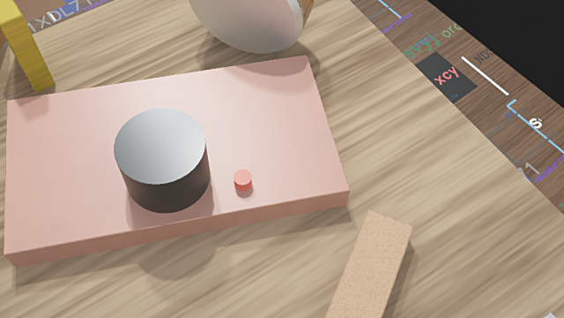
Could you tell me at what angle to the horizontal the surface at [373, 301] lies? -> approx. 0 degrees
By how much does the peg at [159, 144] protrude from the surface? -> approx. 3.5 cm
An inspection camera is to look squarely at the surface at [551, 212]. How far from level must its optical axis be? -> approx. 90 degrees
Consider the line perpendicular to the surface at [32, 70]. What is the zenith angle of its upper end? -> approx. 90 degrees
